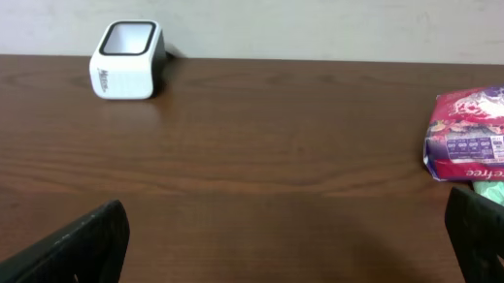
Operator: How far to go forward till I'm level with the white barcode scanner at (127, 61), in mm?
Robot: Roughly 350mm.
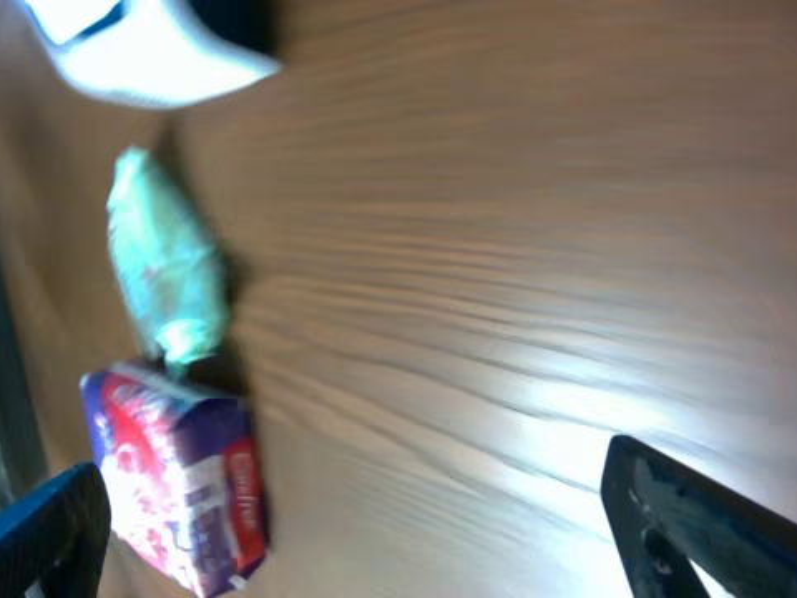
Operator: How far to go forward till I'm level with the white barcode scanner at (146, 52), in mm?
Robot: Roughly 169mm.
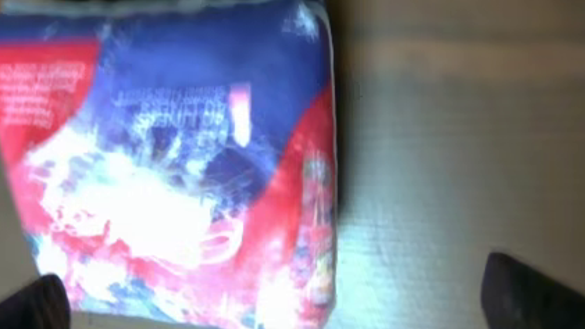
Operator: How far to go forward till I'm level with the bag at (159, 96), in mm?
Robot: Roughly 69mm.
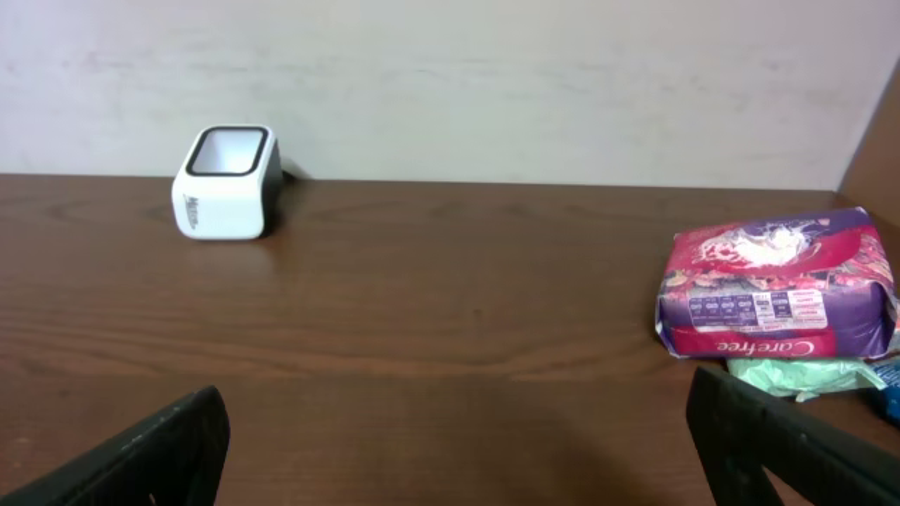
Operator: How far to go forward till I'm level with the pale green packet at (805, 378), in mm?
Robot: Roughly 164mm.
